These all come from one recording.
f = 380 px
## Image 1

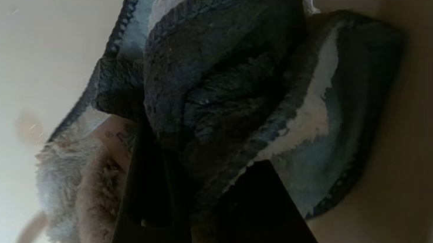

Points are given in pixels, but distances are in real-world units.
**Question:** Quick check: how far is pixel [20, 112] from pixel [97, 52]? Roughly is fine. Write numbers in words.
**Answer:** Four centimetres

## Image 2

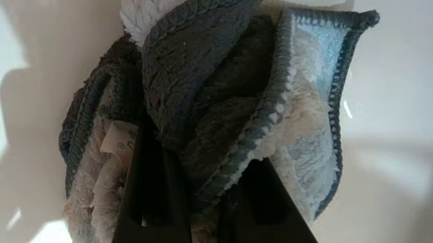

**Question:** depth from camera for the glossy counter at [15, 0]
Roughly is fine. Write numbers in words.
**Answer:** Thirteen centimetres

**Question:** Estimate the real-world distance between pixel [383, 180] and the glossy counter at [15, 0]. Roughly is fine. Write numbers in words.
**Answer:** Twenty centimetres

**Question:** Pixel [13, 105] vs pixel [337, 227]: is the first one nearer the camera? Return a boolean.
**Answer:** True

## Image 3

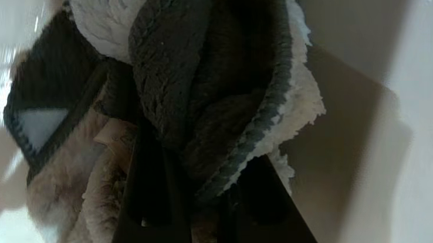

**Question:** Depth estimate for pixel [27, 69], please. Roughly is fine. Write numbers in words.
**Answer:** Thirteen centimetres

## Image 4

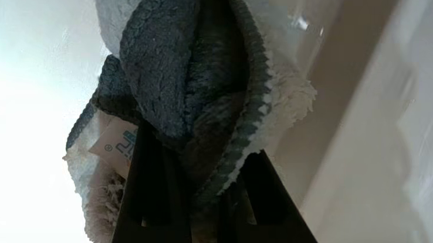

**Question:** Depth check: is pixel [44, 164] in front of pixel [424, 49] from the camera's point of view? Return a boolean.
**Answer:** True

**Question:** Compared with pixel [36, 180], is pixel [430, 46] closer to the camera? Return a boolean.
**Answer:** False

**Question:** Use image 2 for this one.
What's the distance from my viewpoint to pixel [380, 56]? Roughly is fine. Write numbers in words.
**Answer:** Twenty centimetres

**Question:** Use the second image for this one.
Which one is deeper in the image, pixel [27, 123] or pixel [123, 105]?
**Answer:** Pixel [27, 123]

